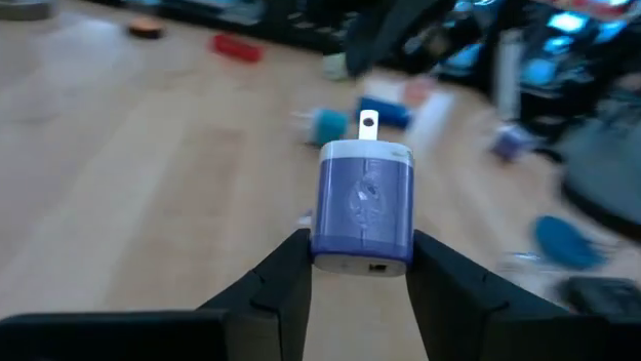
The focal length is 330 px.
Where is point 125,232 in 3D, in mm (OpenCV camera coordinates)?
(-108, 29, 185)

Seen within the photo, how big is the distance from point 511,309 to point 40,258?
0.654 ft

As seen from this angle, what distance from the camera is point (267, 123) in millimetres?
317

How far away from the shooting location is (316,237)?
0.087 m

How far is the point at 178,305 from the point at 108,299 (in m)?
0.031

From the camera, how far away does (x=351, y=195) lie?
8.7 cm

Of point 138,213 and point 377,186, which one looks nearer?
point 377,186

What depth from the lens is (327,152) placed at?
95 millimetres

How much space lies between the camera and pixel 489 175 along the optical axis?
34.1 centimetres

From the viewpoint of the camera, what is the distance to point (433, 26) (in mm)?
186

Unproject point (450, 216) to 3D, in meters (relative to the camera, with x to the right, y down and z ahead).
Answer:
(0.106, 0.030, 0.268)

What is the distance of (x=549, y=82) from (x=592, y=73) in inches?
2.62

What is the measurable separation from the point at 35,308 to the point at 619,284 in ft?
1.126

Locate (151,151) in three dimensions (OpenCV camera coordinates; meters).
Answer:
(-0.124, -0.021, 0.245)

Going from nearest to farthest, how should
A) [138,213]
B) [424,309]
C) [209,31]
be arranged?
[424,309]
[138,213]
[209,31]

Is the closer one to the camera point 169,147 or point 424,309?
point 424,309

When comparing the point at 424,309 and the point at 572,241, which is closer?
the point at 424,309

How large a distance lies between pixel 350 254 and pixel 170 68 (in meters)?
0.356

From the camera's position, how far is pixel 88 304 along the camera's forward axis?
150 mm

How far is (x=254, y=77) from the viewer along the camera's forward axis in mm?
396

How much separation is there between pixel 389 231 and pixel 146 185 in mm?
187

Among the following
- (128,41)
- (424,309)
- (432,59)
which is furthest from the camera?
(128,41)

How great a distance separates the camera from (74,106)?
268mm
